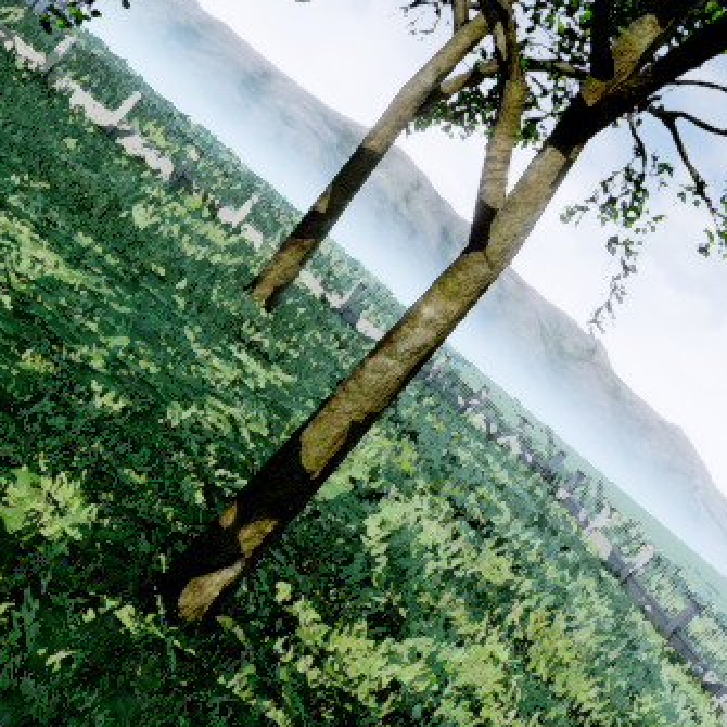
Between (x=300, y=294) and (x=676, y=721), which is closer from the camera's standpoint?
(x=676, y=721)

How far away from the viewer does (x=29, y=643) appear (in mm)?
7386

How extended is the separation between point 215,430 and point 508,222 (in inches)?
309

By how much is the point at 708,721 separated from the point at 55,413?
22.9m

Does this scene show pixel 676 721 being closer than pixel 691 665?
Yes

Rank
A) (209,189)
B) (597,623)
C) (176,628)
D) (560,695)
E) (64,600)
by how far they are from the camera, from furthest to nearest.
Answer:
1. (209,189)
2. (597,623)
3. (560,695)
4. (176,628)
5. (64,600)

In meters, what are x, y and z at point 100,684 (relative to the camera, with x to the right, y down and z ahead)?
(-2.52, 3.06, 7.59)

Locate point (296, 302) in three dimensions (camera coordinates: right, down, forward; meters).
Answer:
(-2.65, -2.67, 28.80)

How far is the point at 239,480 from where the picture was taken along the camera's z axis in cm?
1332

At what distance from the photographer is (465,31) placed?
21570mm

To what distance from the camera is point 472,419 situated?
3746 centimetres

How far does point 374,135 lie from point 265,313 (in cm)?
699

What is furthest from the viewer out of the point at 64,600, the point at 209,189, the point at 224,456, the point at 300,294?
the point at 209,189

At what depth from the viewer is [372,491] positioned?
57.4ft

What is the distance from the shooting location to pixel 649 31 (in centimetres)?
862

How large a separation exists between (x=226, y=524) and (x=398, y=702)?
4.27 metres

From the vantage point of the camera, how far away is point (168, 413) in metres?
13.0

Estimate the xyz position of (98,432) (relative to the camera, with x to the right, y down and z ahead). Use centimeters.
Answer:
(-397, 95, 1125)

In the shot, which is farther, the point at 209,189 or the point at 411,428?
the point at 209,189

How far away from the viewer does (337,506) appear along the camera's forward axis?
15.7m

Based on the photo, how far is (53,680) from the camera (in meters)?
7.37

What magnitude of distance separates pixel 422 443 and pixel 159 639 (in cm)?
1673

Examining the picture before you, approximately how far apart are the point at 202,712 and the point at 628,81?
29.0 feet
